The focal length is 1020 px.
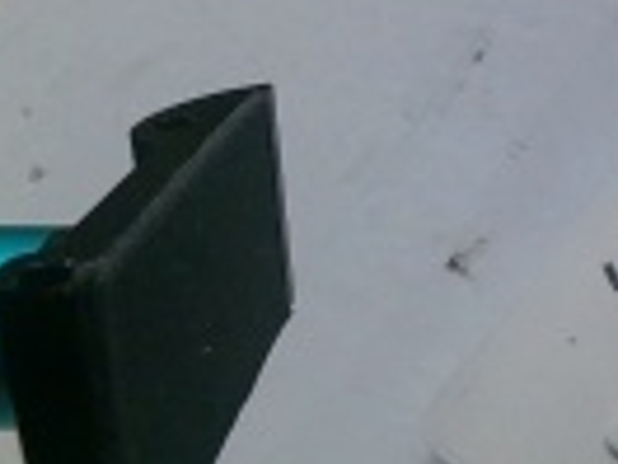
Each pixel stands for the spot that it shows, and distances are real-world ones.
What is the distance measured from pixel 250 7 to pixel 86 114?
0.07 metres

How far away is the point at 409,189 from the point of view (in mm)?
295

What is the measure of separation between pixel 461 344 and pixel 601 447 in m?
0.07

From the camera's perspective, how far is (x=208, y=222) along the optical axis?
0.09m

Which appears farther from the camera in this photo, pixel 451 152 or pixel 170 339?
pixel 451 152

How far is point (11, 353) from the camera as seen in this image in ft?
0.25

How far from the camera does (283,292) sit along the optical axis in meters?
0.11

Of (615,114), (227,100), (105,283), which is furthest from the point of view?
(615,114)

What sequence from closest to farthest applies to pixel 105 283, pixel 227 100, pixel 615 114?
1. pixel 105 283
2. pixel 227 100
3. pixel 615 114

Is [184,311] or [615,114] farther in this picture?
[615,114]

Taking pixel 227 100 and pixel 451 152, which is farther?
pixel 451 152

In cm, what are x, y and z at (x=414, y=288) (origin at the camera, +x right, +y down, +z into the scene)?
(2.9, 1.5, 27.5)

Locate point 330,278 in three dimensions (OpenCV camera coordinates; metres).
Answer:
(0.007, 0.013, 0.288)

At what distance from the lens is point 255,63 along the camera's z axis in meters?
0.35

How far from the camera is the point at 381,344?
0.27 metres

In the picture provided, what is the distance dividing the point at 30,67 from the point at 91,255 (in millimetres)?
335

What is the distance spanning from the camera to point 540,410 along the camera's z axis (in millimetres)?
208

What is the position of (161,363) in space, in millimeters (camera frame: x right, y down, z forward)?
(-11, 10, 84)

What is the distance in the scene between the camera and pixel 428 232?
0.931 feet

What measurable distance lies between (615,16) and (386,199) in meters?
0.09

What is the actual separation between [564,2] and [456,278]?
4.08 inches

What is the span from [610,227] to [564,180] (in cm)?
5.1

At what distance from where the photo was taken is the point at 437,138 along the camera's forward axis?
0.988 feet
